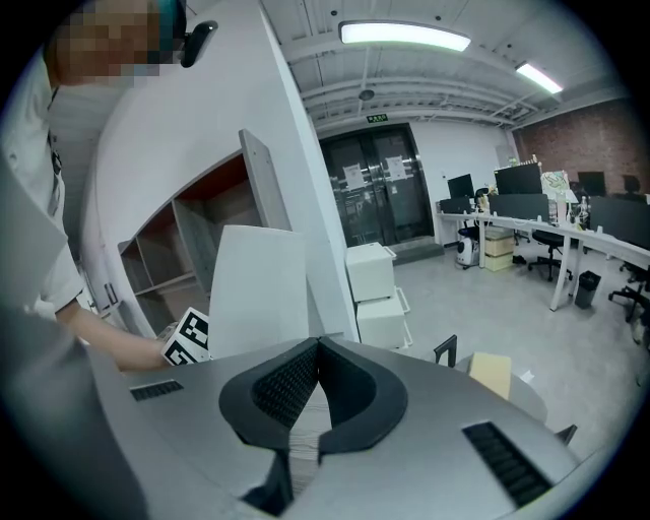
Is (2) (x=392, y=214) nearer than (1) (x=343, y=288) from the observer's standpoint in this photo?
No

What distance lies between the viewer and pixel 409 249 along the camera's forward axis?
2859 mm

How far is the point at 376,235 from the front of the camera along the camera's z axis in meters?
2.955

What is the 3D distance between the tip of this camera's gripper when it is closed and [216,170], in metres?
0.382

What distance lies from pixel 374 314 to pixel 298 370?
2.676 ft

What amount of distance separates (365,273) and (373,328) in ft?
1.039

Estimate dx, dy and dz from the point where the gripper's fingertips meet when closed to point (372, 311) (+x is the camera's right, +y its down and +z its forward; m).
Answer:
(0.286, 0.242, 0.728)

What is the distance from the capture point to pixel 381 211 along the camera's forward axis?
9.276 feet

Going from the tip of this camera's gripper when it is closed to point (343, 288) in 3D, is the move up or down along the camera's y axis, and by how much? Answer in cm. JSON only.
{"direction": "down", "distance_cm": 4.6}

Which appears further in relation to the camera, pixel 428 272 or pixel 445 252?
pixel 445 252

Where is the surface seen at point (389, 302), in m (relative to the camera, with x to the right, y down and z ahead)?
(0.394, 0.253, 0.861)

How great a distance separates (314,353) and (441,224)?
3.577m

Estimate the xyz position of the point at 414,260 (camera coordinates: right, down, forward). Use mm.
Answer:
(1727, 12, 2658)

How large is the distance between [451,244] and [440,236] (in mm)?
337

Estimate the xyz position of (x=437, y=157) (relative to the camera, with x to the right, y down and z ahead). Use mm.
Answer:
(2285, -2050, 2337)

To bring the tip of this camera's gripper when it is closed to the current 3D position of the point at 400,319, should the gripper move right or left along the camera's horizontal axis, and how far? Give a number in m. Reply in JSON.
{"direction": "right", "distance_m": 0.426}

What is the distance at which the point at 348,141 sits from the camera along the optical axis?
2.532 metres

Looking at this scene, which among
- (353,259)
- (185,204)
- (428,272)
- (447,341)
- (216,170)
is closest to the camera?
(216,170)

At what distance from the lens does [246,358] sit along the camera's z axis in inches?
2.92

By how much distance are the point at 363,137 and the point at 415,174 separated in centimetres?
125.7

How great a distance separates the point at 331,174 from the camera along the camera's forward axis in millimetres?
2754

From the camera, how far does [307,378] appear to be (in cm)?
8.9

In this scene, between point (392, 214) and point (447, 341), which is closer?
point (447, 341)

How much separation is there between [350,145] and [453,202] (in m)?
2.139

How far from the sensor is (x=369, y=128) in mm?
2351

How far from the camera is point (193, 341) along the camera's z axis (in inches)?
7.05

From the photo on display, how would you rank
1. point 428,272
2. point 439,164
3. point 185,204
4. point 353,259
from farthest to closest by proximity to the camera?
point 439,164
point 428,272
point 353,259
point 185,204
